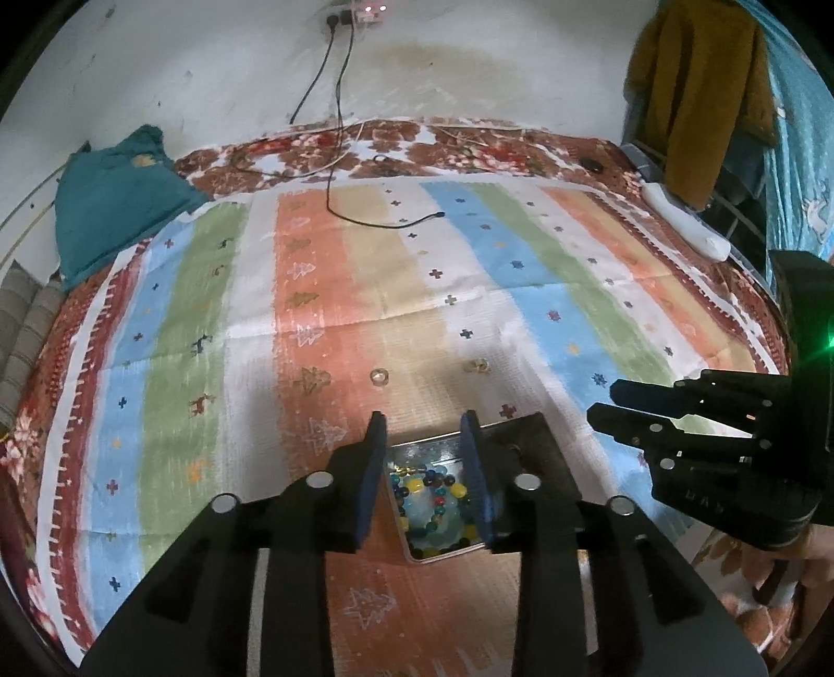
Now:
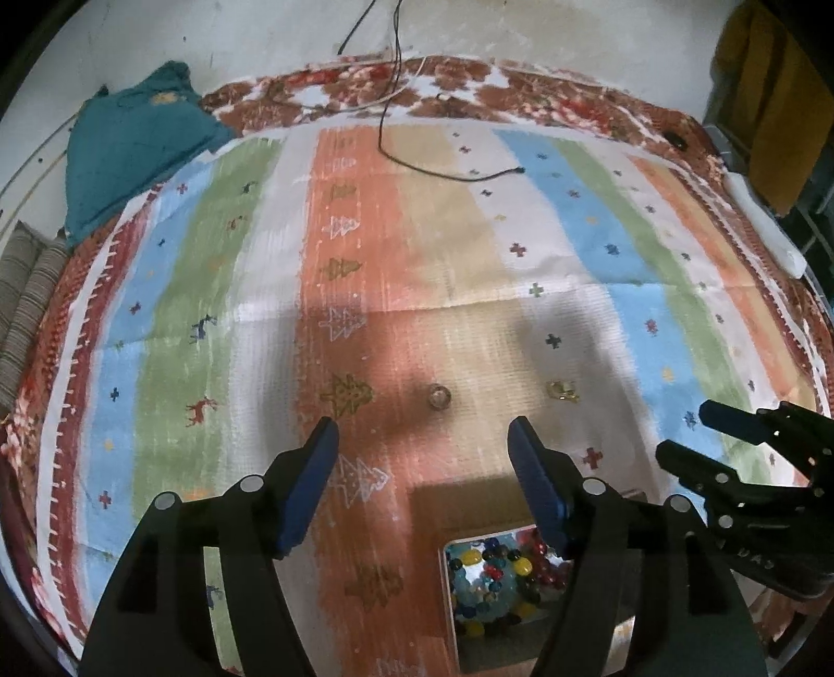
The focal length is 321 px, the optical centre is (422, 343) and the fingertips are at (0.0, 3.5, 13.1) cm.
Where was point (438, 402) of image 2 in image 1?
[379, 381]
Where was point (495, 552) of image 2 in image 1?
[433, 478]
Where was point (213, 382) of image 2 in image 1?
[210, 382]
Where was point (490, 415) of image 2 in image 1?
[420, 387]
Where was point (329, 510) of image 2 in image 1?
[303, 459]
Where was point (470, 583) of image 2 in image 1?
[418, 506]
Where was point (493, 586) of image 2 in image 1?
[438, 510]
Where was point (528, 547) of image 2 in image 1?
[461, 476]
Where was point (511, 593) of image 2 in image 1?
[457, 521]
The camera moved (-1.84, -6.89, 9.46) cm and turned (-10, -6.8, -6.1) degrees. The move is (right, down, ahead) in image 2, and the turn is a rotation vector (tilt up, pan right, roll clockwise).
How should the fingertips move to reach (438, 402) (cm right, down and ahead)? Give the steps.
Match in image 1: (379, 381)
Lens distortion: small
Corrected for the turn = (379, 381) rotated by (10, 6.8, 6.1) degrees = (417, 322)
Shift in y = 322 - 402 = -80 px
Pixels from centre = 322 - 343 = -21 px
Depth = (focal length * move down - pixels from centre * move ahead) / shift = (321 * (-6.89) - (-21) * 9.46) / (-80) = (-2211.69 - (-198.66)) / (-80) = -2013.03 / (-80) = 25.2 cm
Right of the camera = (x - centre x) * depth / focal length = (438 - 422) * 25.2 / 321 = 1.3 cm
Down from the camera = (y - centre y) * depth / focal length = (402 - 343) * 25.2 / 321 = 4.6 cm
From the fingertips = (right, down, depth) - fingertips = (1.3, 4.6, 25.2) - (0.0, 3.5, 13.1) = (1.3, 1.1, 12.1) cm
Between the fingers? no
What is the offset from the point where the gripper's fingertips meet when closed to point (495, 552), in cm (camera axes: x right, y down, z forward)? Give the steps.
Match in image 1: (433, 478)
Lens distortion: too large to triangulate
Depth: about 18.4 cm
Right of the camera: about 5.1 cm
Down from the camera: about 14.5 cm
From the fingertips = (right, down, depth) - fingertips = (5.1, 14.5, 18.4) - (0.0, 3.5, 13.1) = (5.1, 11.0, 5.3) cm
Between the fingers? no
